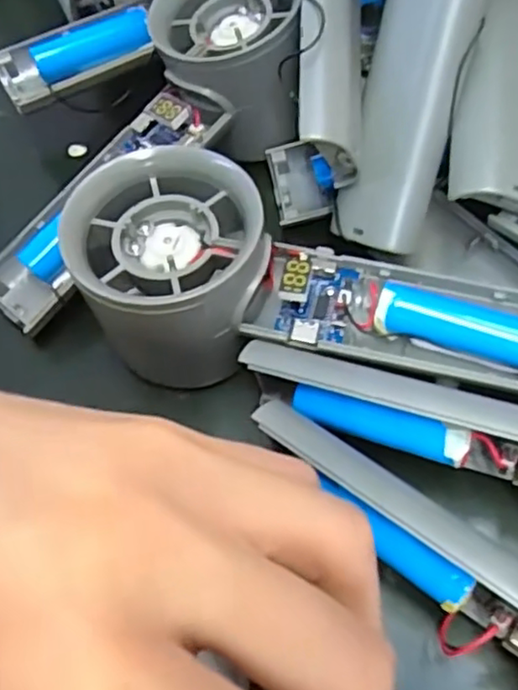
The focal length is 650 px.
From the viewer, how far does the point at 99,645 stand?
97mm

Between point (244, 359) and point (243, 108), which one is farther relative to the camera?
point (243, 108)

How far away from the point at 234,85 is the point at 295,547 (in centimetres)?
16.4

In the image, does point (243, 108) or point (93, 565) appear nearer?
point (93, 565)

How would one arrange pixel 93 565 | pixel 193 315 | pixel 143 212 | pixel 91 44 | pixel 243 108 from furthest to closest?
pixel 91 44 > pixel 243 108 > pixel 143 212 > pixel 193 315 > pixel 93 565

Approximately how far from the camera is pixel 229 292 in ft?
0.590

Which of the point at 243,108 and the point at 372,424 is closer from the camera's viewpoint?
the point at 372,424

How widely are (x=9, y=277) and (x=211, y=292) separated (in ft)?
0.328

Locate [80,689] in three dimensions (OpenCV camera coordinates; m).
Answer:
(-0.025, 0.048, 0.094)

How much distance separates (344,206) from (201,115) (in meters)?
0.066

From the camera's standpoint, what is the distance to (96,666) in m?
0.095

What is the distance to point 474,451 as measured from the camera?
0.627 feet

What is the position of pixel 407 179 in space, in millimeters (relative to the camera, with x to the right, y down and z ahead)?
(49, -54, 208)

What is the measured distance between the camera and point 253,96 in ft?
0.753

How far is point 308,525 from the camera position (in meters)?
0.128

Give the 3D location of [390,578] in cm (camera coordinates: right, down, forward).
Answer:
(3.8, 6.7, 18.7)

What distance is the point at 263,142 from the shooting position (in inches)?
9.84

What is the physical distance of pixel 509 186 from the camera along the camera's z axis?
188 mm

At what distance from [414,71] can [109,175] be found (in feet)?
0.329

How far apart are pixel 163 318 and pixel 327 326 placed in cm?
5.0

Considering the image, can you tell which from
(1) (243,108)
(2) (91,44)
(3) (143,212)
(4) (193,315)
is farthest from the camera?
(2) (91,44)

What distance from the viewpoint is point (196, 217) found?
0.196 metres
